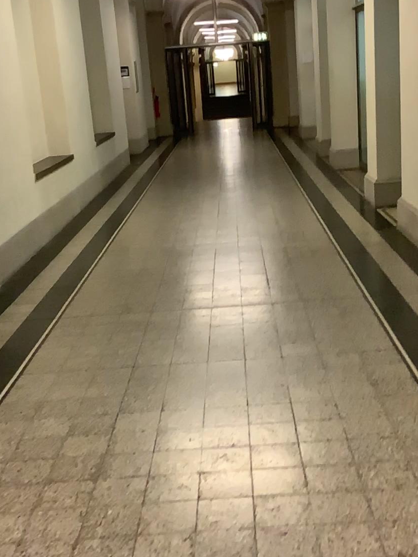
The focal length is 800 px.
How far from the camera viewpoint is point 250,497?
2.90m

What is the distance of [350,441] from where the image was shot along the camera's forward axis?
10.7 feet

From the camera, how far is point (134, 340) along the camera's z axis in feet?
15.4

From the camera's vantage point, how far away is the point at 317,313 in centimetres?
487

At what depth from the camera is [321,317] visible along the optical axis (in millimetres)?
4803

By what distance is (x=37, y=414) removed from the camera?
12.3ft

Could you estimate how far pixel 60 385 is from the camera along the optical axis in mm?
4100

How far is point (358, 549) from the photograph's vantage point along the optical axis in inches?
99.6

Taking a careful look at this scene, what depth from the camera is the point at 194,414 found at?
3635 millimetres
